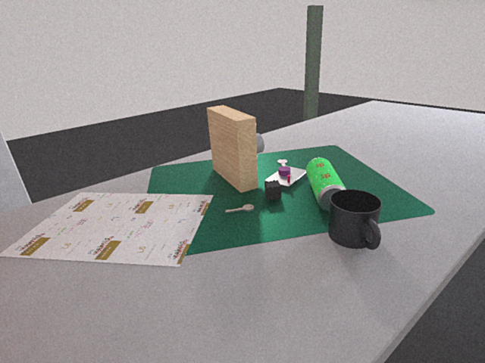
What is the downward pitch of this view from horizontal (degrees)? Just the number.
26
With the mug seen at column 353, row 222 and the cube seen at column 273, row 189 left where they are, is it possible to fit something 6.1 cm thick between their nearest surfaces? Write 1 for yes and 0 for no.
1
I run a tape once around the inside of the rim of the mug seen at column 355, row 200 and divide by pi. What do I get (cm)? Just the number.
7.0
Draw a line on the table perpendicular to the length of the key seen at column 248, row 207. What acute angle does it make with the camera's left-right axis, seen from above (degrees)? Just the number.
88
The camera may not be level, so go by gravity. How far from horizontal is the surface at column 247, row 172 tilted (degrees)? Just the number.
90
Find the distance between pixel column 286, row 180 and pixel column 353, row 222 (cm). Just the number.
22.8
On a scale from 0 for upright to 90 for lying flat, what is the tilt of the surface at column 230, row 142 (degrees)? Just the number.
0
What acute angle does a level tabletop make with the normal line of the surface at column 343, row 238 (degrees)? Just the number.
2
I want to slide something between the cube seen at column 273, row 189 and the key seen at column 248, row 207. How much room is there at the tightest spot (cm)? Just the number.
3.8
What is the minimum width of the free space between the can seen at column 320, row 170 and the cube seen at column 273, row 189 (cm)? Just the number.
5.8
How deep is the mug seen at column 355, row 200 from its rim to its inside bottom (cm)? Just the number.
5.9
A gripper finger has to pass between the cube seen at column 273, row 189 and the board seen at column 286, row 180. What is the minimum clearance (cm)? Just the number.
1.6
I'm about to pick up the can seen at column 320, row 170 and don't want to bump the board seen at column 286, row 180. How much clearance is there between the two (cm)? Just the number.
1.3
